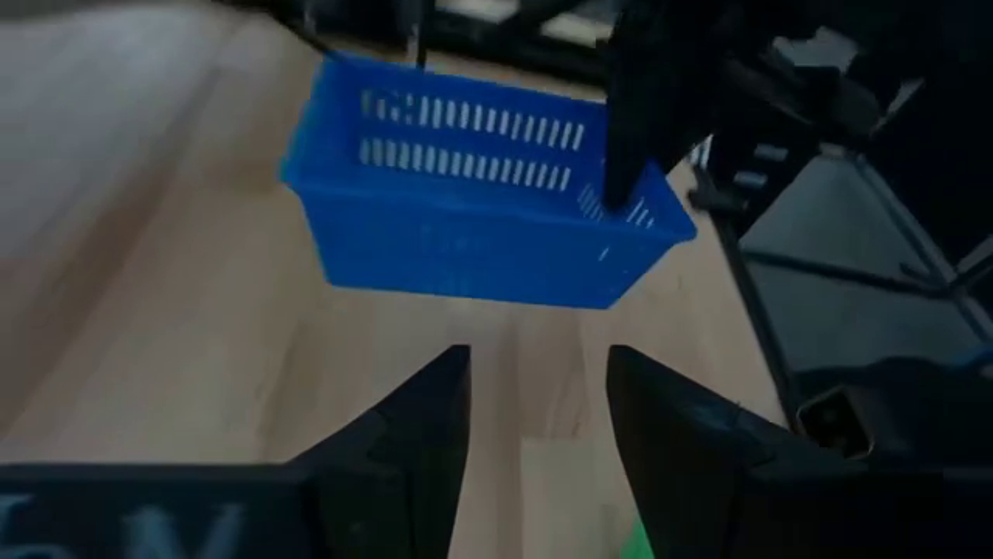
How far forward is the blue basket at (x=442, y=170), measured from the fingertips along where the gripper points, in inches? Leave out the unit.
6.8
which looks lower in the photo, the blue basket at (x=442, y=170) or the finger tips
the finger tips
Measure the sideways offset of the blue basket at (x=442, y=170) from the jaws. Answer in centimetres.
4.1 left
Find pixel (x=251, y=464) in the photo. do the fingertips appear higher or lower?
higher
